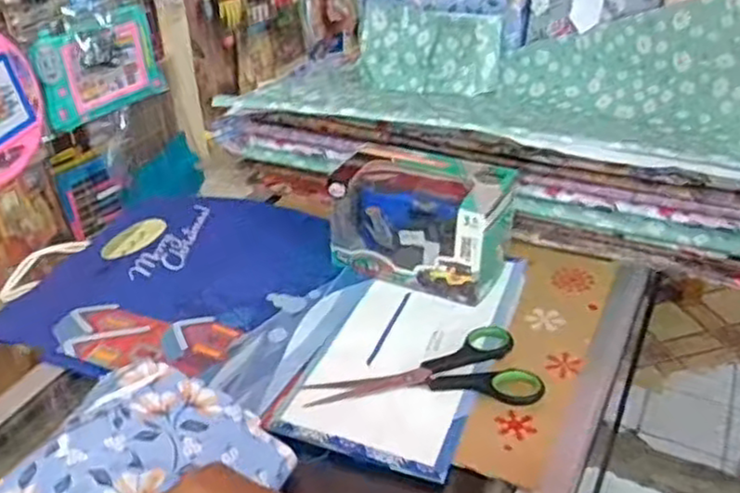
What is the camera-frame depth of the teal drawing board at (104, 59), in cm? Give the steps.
Edges: (40, 87), (153, 46)
True size across the line of sight: about 24.9 cm
Size in the image = sqrt((153 - 40)^2 + (87 - 46)^2) = 120 px
Focal length: about 700 px
Distance = focal length * true size / size in the image = 700 * 24.9 / 120 = 145.2 cm
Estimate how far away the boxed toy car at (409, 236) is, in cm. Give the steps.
Edges: (327, 188), (511, 226)
True size across the line of sight: about 15.7 cm
Size in the image = sqrt((511 - 327)^2 + (226 - 188)^2) = 188 px
Distance = focal length * true size / size in the image = 700 * 15.7 / 188 = 58.5 cm
